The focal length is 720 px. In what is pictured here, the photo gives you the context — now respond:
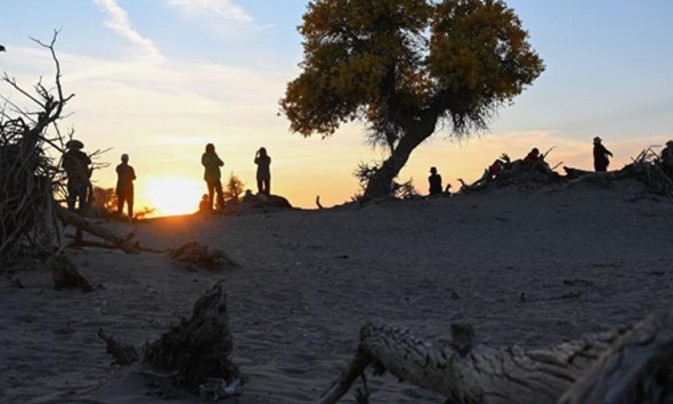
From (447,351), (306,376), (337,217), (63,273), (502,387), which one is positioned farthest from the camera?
(337,217)

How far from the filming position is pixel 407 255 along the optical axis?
1401 cm

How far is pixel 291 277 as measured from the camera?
37.4 feet

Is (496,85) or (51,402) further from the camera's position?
(496,85)

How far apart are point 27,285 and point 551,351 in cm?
826

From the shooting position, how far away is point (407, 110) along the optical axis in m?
26.5

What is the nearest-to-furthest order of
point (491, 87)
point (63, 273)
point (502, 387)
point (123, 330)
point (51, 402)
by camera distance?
point (502, 387) → point (51, 402) → point (123, 330) → point (63, 273) → point (491, 87)

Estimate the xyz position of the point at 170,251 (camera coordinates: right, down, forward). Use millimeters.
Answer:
(-2734, 836, 12281)

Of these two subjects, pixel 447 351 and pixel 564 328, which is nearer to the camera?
pixel 447 351

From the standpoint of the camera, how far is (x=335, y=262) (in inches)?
512

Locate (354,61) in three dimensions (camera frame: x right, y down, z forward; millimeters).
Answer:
(644, -4801, 24936)

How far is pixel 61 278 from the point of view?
9.07 m

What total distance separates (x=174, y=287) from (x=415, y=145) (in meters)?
17.6

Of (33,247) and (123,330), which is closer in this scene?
(123,330)

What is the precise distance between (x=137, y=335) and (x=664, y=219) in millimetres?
14166

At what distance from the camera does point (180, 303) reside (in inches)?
349

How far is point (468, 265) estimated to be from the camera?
1281 cm

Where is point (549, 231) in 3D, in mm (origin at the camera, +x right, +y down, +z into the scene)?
(4963, 692, 16413)

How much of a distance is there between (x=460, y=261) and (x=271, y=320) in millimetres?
5917

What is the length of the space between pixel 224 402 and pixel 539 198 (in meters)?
16.8

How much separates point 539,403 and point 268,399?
285cm

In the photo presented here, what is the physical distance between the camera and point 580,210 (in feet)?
60.8

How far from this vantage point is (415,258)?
13689 mm
